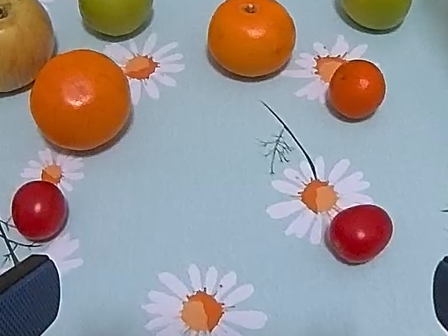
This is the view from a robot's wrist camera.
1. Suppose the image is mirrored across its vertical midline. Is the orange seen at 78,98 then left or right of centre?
right
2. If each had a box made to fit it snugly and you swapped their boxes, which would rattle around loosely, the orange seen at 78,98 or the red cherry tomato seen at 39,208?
the red cherry tomato
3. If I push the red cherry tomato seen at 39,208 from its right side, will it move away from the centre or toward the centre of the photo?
away from the centre
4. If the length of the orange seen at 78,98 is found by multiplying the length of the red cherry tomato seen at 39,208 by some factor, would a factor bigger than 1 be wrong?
no
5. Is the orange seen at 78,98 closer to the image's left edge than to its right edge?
yes
